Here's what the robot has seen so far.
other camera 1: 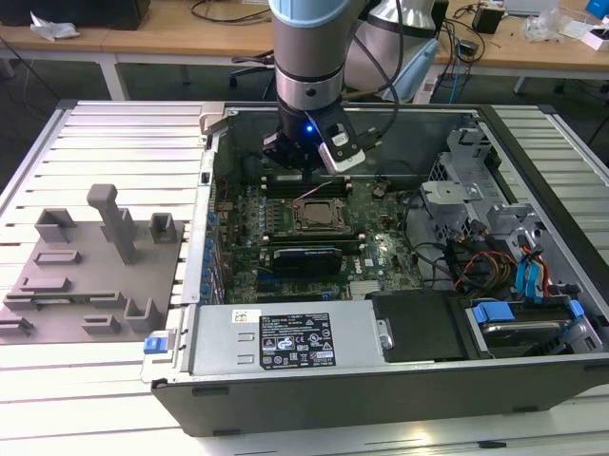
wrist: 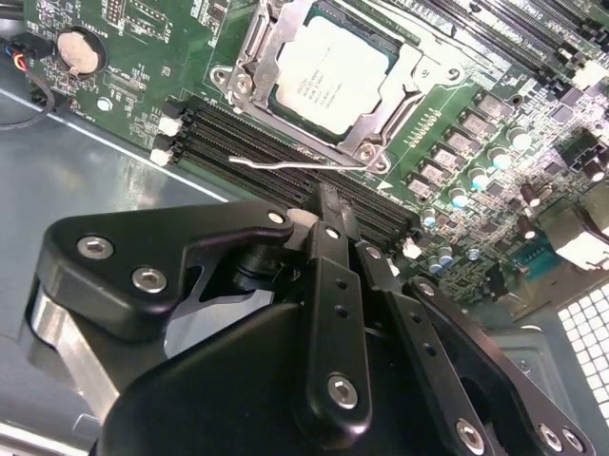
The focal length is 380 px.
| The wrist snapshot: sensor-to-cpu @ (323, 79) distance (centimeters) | 17.3 |
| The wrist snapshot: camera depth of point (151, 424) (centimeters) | 5.2 |
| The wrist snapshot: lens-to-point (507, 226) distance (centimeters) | 21.8 |
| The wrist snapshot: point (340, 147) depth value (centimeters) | 19.4 |
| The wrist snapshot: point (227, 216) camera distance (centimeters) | 10.0 |
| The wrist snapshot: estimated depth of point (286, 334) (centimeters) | 7.9 |
